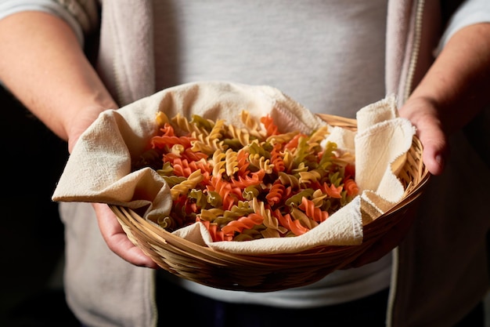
The real-world distance between the wicker basket seen at 286,263 and point 176,62 is approximately 11.8 in.
Along the camera's viewing axis, the wicker basket is 25.4 in out.
Point 368,89 sits 34.0 in from the camera.
The image puts point 434,274 at a depth of 35.0 in.
Looking through the camera, point 322,5 is about 32.9 in away.
The camera is separated from point 176,62 by 33.8 in.
The Euclidean distance from point 322,5 to point 434,274 measures 12.1 in.
